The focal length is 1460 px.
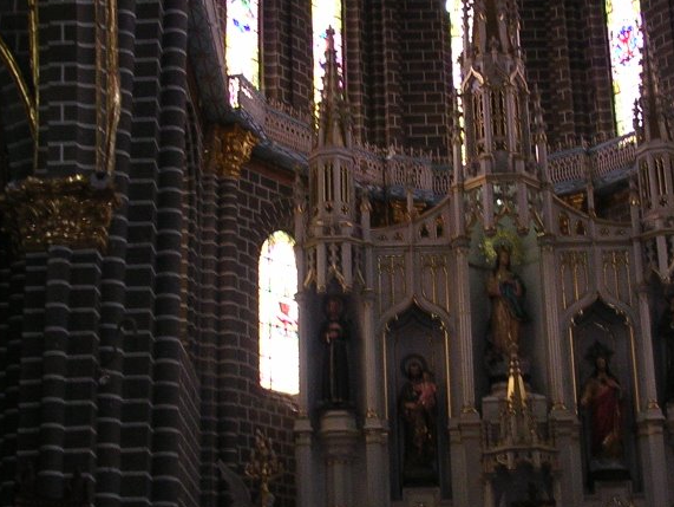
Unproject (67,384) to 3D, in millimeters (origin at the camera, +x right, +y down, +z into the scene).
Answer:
(-2919, 1425, 16040)

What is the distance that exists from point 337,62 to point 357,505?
28.9 feet

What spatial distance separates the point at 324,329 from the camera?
24.5 m

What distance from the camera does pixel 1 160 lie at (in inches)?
734

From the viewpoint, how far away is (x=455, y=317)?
25.0m

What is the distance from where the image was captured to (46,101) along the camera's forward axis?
56.4ft

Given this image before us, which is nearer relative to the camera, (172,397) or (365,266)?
(172,397)

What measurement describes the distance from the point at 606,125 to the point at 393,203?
16.5 feet

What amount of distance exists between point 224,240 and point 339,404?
388 centimetres

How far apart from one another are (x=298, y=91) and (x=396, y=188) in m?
2.79

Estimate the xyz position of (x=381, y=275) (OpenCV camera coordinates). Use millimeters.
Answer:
(774, 387, 25136)

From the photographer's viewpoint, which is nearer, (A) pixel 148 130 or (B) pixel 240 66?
(A) pixel 148 130

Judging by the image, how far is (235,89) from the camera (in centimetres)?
2580

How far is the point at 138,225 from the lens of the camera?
18.1m

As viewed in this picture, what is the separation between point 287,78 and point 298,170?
14.8 feet

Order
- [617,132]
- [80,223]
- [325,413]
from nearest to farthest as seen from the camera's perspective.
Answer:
[80,223] → [325,413] → [617,132]

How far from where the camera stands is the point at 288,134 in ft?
90.9

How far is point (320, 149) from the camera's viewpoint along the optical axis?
2543 centimetres

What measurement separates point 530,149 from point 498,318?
11.0 feet

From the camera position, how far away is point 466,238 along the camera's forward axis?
82.7ft

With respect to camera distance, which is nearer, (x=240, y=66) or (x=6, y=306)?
(x=6, y=306)

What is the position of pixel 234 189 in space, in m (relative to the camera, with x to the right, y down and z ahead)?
(-1.83, -1.14, 26.29)

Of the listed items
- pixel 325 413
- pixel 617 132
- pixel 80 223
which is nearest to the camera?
pixel 80 223
